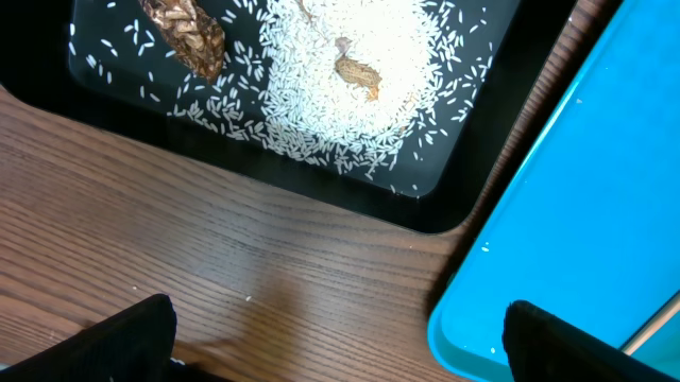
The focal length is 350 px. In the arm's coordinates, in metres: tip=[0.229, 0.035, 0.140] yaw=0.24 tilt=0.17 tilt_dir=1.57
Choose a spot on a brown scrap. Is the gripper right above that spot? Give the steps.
Brown scrap: pixel (192, 32)
Spot straight below the gripper: (331, 188)
Gap right in the picture ~ -0.073 m
Gap up in the picture ~ 0.088 m
Picture right, in the arm's axes = (cos(yaw), sin(yaw)) = (cos(0.24), sin(0.24)) = (0.971, 0.238)
Picture up, in the arm's axes = (-sin(yaw), cos(yaw)) = (-0.238, 0.971)
Move = gap right * picture right + gap up * picture up = -0.073 * (0.971, 0.238) + 0.088 * (-0.238, 0.971) = (-0.092, 0.068) m
Goal = tip + move = (0.229, 0.035) + (-0.092, 0.068) = (0.137, 0.103) m
Distance to move = sqrt((-0.092)**2 + 0.068**2) = 0.114 m
Lined up (within 0.02 m)? 0.114 >= 0.02, so no
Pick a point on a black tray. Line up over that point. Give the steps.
Black tray: pixel (38, 77)
Spot straight below the gripper: (331, 188)
Gap right in the picture ~ -0.162 m
Gap up in the picture ~ 0.064 m
Picture right, in the arm's axes = (cos(yaw), sin(yaw)) = (cos(0.24), sin(0.24)) = (0.971, 0.238)
Picture up, in the arm's axes = (-sin(yaw), cos(yaw)) = (-0.238, 0.971)
Move = gap right * picture right + gap up * picture up = -0.162 * (0.971, 0.238) + 0.064 * (-0.238, 0.971) = (-0.173, 0.024) m
Goal = tip + move = (0.229, 0.035) + (-0.173, 0.024) = (0.056, 0.059) m
Distance to move = sqrt((-0.173)**2 + 0.024**2) = 0.175 m
Lined up before moving (within 0.02 m)? 0.175 >= 0.02, so no
